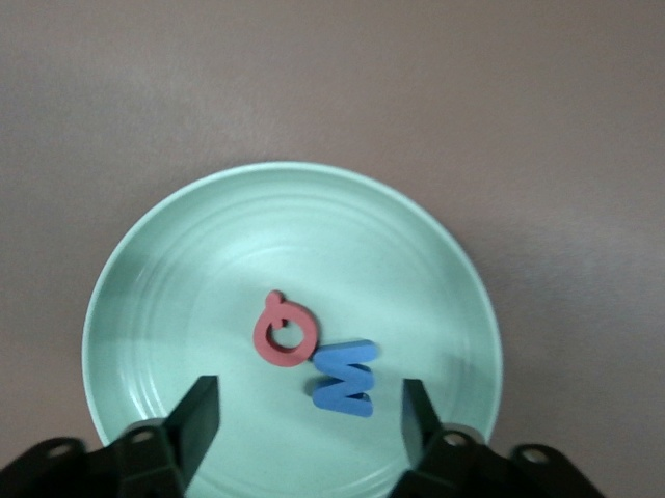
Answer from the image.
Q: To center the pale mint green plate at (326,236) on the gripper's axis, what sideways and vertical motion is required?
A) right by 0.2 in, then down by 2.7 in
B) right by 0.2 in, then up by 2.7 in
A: B) right by 0.2 in, then up by 2.7 in
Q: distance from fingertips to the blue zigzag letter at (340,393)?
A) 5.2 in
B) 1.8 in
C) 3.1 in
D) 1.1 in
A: B) 1.8 in
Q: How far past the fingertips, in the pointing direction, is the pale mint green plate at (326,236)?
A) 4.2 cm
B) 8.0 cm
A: A) 4.2 cm
